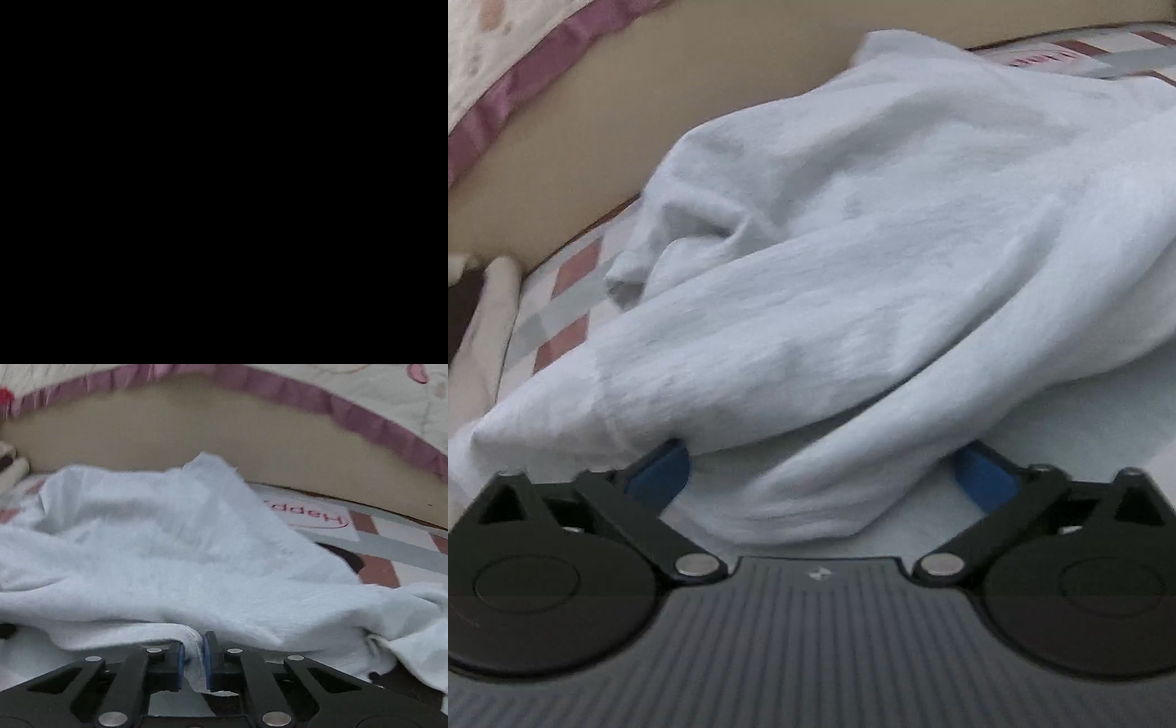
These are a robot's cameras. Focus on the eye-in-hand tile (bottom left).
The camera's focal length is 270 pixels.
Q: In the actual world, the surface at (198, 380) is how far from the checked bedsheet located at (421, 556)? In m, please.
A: Around 0.437 meters.
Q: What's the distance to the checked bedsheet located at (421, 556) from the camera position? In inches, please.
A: Around 13.8 inches.
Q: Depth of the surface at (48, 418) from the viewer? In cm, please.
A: Around 45.3 centimeters.
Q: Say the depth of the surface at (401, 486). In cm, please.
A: Around 41.4 centimeters.
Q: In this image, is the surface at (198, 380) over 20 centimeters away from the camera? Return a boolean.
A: True
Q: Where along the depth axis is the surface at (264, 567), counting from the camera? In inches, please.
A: Around 10.8 inches.
